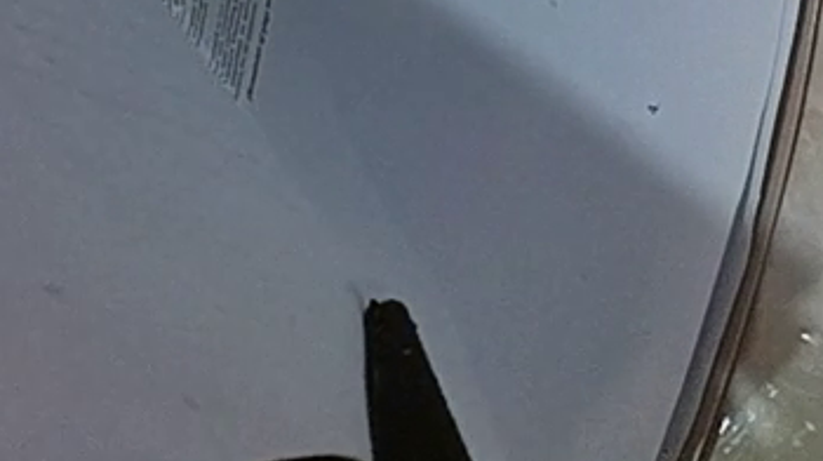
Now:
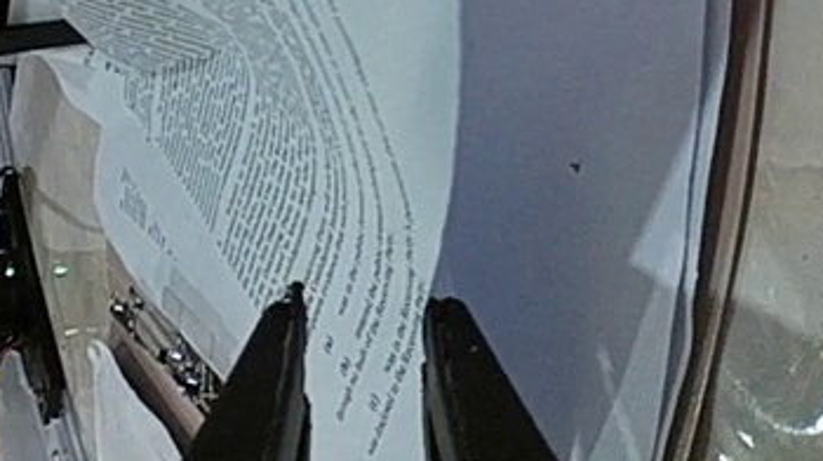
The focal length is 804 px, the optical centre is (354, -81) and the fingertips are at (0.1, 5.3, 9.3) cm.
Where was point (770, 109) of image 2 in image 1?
[819, 65]
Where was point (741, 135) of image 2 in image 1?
[795, 91]
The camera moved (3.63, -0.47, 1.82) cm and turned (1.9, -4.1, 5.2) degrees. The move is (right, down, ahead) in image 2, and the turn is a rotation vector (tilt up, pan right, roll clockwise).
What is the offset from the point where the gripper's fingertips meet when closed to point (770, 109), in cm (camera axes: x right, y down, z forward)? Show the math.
Match in image 1: (819, 65)
Lens distortion: too large to triangulate
Depth by eye ≈ 10.3 cm
Right of the camera ≈ 6.0 cm
Down from the camera ≈ 2.7 cm
Offset = (right, down, depth) − fingertips = (6.0, 2.7, 10.3) − (0.1, 5.3, 9.3) = (5.9, -2.6, 1.0) cm
If I closed now, would that point be between the fingertips? no
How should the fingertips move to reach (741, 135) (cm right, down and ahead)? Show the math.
Match in image 1: (795, 91)
Lens distortion: too large to triangulate
Depth by eye ≈ 10.5 cm
Right of the camera ≈ 5.7 cm
Down from the camera ≈ 3.1 cm
Offset = (right, down, depth) − fingertips = (5.7, 3.1, 10.5) − (0.1, 5.3, 9.3) = (5.6, -2.2, 1.2) cm
If I closed now, would that point be between the fingertips? no
